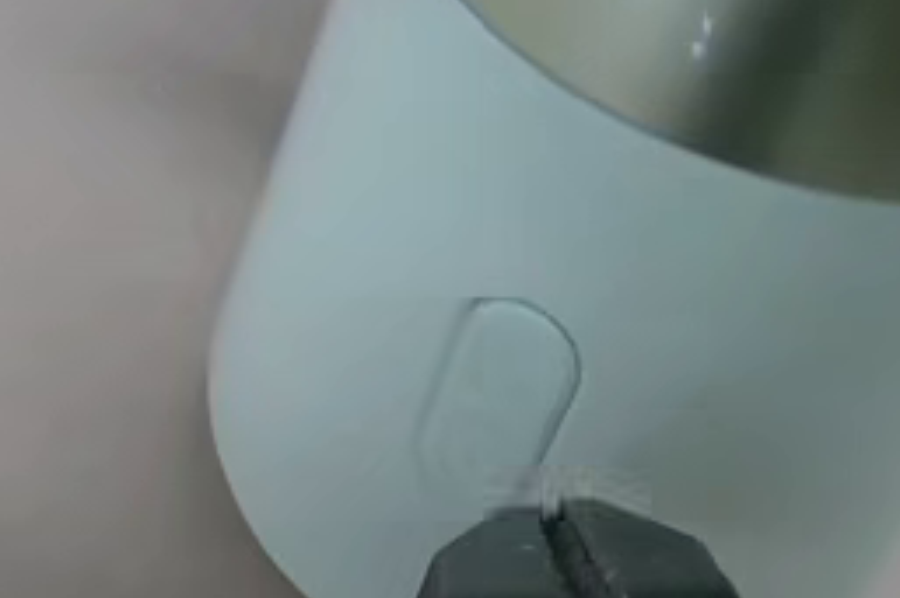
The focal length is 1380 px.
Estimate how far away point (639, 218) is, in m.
0.10
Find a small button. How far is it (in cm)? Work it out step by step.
Location: (502, 396)
Edge pixels: (439, 375), (558, 426)
Size in the image = sqrt((558 - 439)^2 + (426 - 375)^2) = 129 px
True size ≈ 1.1 cm
Depth = focal length * true size / size in the image = 1380 * 1.1 / 129 = 11.8 cm
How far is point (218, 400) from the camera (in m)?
0.14
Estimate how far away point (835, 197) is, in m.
0.10
